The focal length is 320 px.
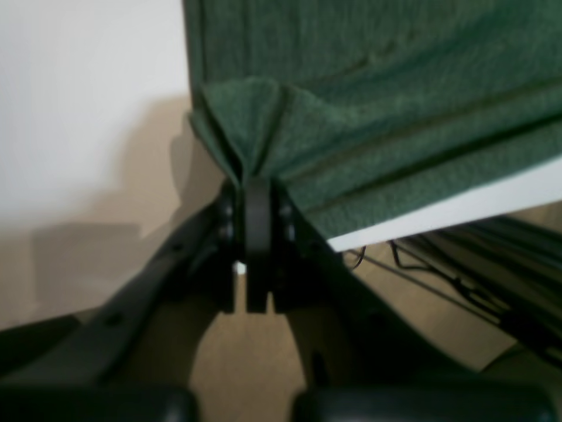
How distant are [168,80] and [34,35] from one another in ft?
0.161

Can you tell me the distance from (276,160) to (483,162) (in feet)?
0.401

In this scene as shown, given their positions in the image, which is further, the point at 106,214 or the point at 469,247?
the point at 469,247

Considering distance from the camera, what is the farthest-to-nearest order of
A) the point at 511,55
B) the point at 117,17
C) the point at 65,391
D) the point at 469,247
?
the point at 469,247
the point at 511,55
the point at 117,17
the point at 65,391

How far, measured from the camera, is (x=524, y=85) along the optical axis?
18.3 cm

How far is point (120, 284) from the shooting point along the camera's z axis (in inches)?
5.71

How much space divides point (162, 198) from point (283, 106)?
0.066 meters

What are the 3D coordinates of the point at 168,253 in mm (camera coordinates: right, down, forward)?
(-29, 11, 80)

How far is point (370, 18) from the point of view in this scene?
14.6cm

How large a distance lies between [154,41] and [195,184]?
57 millimetres

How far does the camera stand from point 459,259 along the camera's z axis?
351mm

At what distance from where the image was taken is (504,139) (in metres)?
0.188

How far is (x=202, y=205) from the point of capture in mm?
142

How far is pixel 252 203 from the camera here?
0.319 feet

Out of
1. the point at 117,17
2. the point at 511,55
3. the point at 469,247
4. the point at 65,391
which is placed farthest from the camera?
the point at 469,247

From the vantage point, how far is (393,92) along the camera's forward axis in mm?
156

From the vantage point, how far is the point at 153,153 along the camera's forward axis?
129 mm

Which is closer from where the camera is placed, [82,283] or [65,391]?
[65,391]

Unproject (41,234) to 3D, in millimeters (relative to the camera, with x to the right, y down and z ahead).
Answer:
(-105, 10, 130)

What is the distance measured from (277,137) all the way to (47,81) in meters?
0.092

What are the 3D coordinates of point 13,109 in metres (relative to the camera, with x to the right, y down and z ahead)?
(-0.103, -0.039, 0.113)

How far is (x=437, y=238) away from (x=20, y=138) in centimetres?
38.2

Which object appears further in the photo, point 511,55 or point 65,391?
point 511,55
